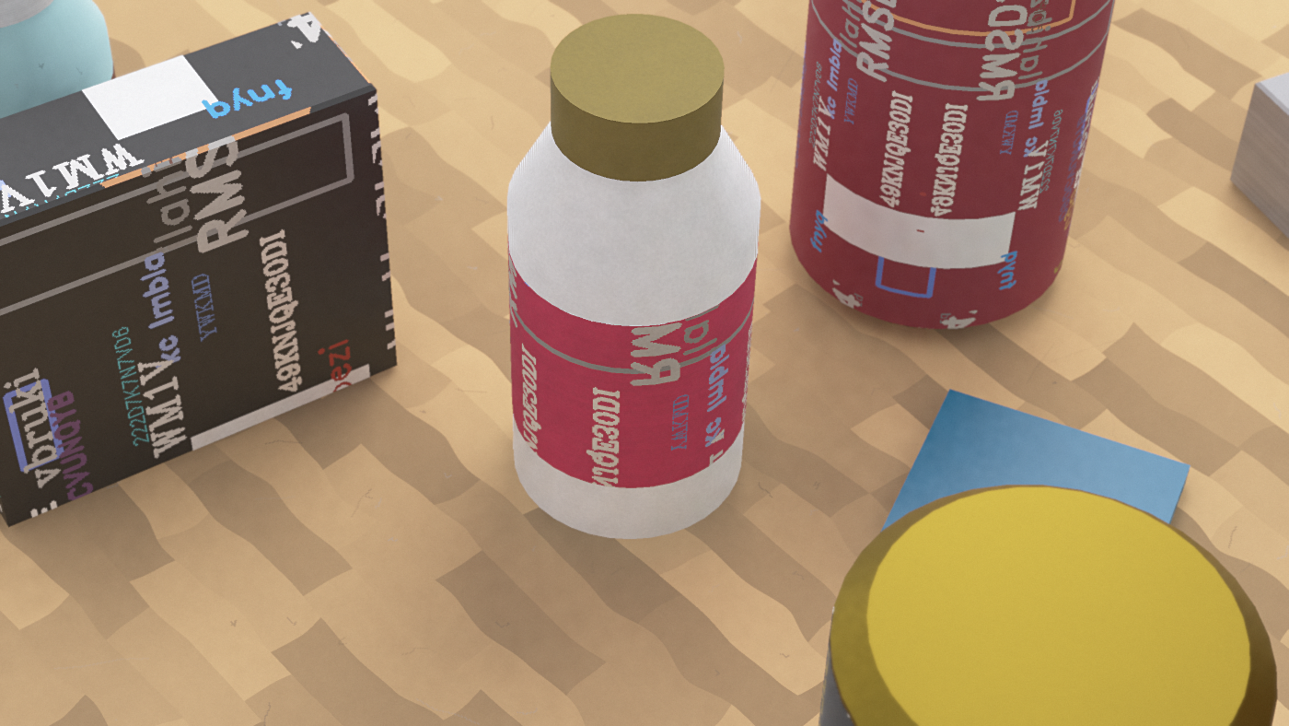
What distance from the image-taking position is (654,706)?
0.438m

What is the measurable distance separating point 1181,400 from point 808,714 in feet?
0.376

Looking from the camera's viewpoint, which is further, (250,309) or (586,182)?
(250,309)

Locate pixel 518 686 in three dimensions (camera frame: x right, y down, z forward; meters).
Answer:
(-0.023, 0.060, 0.441)

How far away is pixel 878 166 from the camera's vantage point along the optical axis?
1.556 feet

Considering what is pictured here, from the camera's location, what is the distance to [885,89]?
46.1 cm

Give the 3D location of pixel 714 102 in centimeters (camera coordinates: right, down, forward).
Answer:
(1.2, -4.4, 40.8)

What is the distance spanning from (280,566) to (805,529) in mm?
102

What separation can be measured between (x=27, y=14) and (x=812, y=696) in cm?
19.6

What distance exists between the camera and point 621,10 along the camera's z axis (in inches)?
22.98

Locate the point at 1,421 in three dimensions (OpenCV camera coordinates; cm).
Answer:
(-11.9, 1.1, 44.5)

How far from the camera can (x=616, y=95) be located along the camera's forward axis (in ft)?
1.334

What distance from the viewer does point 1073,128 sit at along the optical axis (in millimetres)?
475

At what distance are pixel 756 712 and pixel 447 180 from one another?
15.9 centimetres

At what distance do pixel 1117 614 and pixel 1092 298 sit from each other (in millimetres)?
239

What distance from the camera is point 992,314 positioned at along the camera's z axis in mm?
500

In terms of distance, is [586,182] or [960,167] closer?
[586,182]

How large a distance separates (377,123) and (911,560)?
193mm

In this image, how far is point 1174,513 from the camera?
1.554 feet

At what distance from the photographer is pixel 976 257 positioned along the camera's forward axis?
486 millimetres
